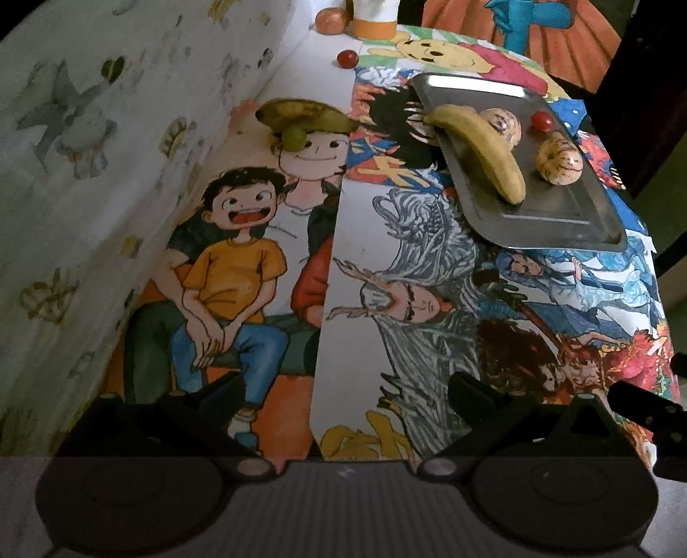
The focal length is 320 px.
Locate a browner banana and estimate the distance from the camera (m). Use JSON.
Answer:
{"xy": [302, 112], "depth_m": 0.270}

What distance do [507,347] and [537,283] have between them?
0.068 metres

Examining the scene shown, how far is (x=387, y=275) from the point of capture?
227 millimetres

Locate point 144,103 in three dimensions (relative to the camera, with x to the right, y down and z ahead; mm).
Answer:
(-121, -117, 136)

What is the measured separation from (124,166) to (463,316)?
0.790 feet

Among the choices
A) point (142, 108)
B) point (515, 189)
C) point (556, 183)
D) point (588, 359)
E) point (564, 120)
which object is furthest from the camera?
point (564, 120)

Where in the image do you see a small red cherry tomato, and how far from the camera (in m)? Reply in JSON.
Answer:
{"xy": [542, 121], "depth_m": 0.306}

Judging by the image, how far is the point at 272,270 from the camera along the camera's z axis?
0.231 meters

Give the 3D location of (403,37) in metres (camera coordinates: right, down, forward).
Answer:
(0.111, -0.502, 0.455)

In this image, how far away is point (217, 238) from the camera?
0.242 metres

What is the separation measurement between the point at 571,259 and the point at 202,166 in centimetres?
34.1

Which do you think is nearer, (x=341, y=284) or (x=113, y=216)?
(x=113, y=216)

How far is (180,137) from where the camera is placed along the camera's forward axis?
18.3 cm

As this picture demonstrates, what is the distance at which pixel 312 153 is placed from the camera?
0.292 meters

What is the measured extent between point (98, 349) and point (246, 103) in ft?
1.014

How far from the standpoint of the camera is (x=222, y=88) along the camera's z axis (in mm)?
221

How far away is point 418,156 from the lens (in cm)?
29.2

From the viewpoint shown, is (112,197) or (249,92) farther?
(249,92)

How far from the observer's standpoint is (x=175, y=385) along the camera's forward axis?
18.9cm

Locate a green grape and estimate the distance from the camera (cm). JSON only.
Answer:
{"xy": [294, 137], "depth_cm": 28.1}

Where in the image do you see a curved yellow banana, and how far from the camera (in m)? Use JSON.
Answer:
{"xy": [482, 150], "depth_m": 0.253}
